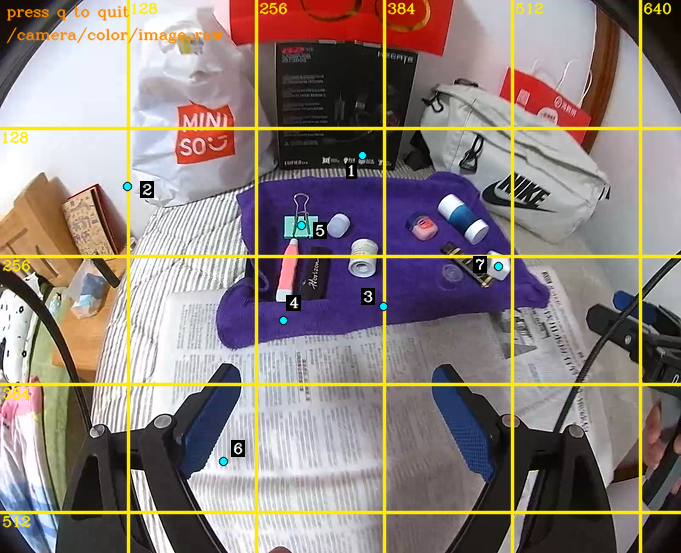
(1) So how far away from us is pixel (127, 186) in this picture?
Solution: Roughly 443 millimeters.
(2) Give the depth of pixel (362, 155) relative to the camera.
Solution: Roughly 409 millimeters.
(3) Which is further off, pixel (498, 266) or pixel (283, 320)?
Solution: Pixel (498, 266).
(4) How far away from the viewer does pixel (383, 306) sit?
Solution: Roughly 235 millimeters.
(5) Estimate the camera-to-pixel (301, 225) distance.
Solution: Roughly 309 millimeters.
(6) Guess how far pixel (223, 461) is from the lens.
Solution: Roughly 173 millimeters.
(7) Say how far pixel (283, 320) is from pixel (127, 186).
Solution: Roughly 584 millimeters.
